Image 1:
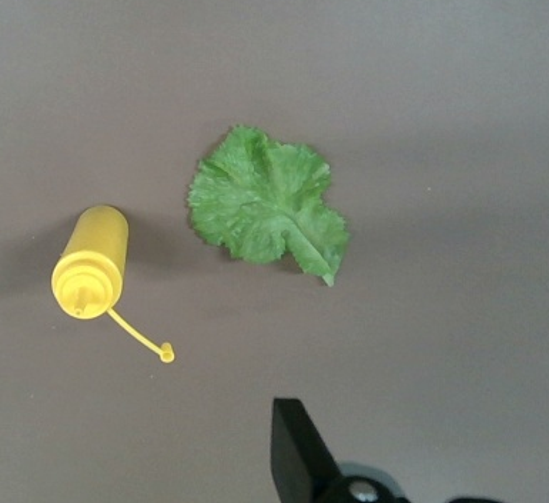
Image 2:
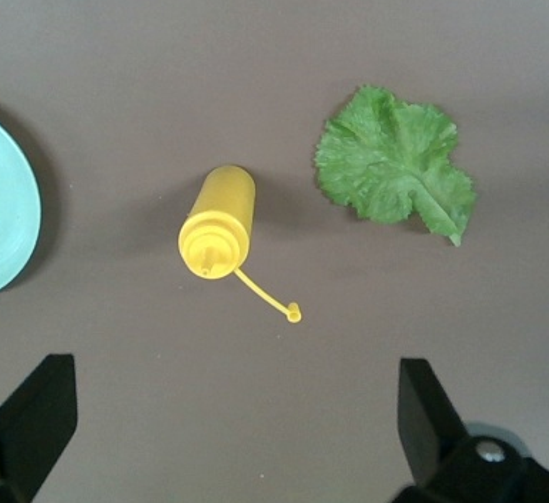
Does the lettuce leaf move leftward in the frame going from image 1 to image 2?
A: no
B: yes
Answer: A
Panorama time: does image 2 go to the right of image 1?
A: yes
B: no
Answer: B
